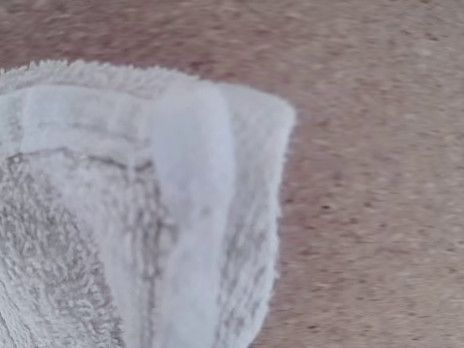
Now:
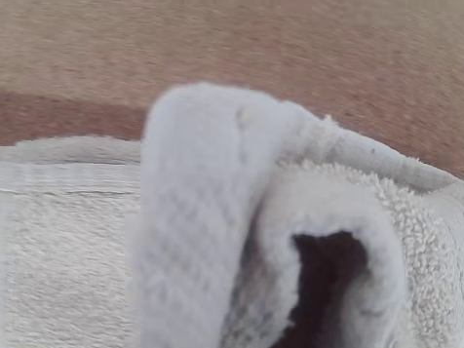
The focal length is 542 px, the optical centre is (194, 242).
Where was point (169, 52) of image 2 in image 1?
out of view
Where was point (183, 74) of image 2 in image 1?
out of view
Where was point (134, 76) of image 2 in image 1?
out of view
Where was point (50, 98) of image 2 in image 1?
out of view
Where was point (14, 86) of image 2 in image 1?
out of view
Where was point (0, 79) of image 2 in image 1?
out of view
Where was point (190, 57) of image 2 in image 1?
out of view
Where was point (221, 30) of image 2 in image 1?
out of view
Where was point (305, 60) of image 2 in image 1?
out of view
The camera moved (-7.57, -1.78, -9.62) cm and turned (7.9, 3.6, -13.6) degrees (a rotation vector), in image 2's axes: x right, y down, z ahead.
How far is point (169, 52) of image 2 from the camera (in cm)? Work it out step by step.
Same point in image 1: out of view, so can't triangulate
Estimated depth ≈ 18.7 cm
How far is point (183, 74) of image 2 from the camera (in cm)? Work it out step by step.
Same point in image 1: out of view, so can't triangulate
Estimated depth ≈ 18.8 cm
